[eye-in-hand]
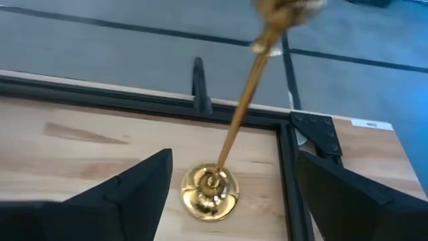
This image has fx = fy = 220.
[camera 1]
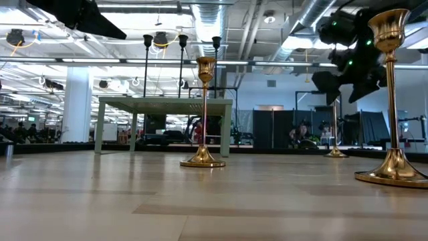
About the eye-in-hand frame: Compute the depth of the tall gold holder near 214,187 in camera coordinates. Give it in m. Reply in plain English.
Looking through the camera, the tall gold holder near 214,187 is about 0.25 meters away.
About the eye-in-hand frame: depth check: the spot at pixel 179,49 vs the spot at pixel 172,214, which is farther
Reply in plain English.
Comparing the spot at pixel 172,214 and the spot at pixel 179,49, the more distant object is the spot at pixel 179,49.
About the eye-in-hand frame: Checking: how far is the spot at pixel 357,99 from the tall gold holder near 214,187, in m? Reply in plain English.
Going straight from the spot at pixel 357,99 to the tall gold holder near 214,187 covers 1.74 meters.
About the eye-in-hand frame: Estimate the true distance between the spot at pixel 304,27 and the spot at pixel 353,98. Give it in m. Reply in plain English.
The actual distance between the spot at pixel 304,27 and the spot at pixel 353,98 is close to 0.89 meters.
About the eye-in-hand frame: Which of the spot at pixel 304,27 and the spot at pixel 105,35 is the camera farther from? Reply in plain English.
Of the pair the spot at pixel 304,27 and the spot at pixel 105,35, the one farther out is the spot at pixel 304,27.
